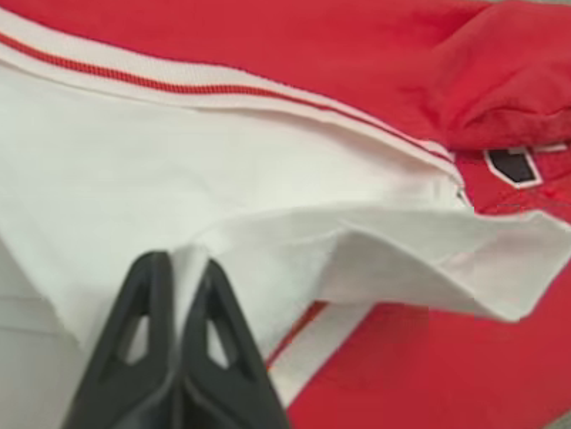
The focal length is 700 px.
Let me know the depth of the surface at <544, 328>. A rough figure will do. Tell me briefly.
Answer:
Somewhere near 224 mm.
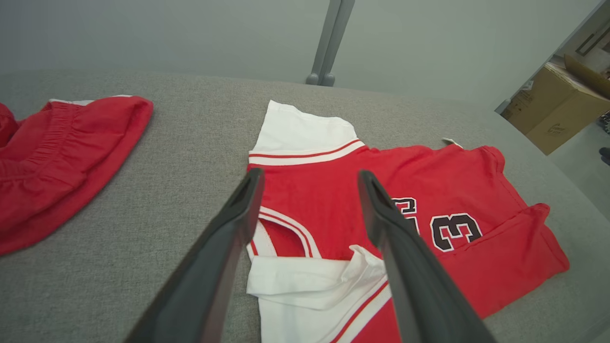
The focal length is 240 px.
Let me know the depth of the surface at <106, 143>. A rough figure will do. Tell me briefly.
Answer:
Somewhere near 211 mm.
